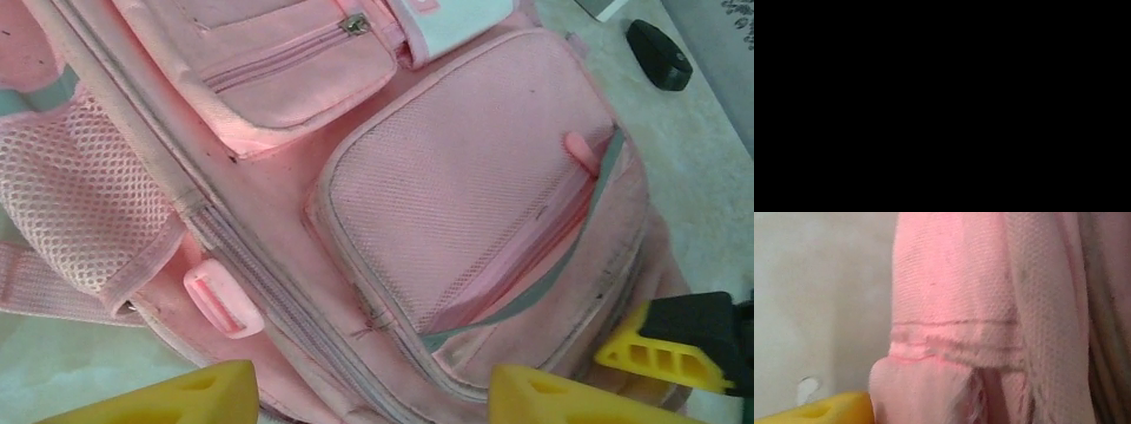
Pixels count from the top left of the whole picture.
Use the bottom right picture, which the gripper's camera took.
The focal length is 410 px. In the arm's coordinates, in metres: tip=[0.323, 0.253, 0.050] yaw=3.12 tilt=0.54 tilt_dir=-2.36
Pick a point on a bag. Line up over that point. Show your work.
Bag: at (983, 264)
Where the gripper would land: (1006, 412)
Offset right in the image ≈ -0.007 m
Offset up in the image ≈ 0.034 m
Image right, in the arm's axes = (cos(yaw), sin(yaw)) = (cos(3.12), sin(3.12)) = (-1.000, 0.022)
Image up, in the arm's axes = (-sin(yaw), cos(yaw)) = (-0.022, -1.000)
Move = offset right × image right + offset up × image up = -0.007 × (-1.000, 0.022) + 0.034 × (-0.022, -1.000) = (0.006, -0.034) m
Goal = tip + move = (0.323, 0.253) + (0.006, -0.034) = (0.329, 0.219) m
Length of the move = √(0.006² + (-0.034)²) = 0.035 m
Lined up before moving (within 0.02 m)? 0.035 ≥ 0.02, so no
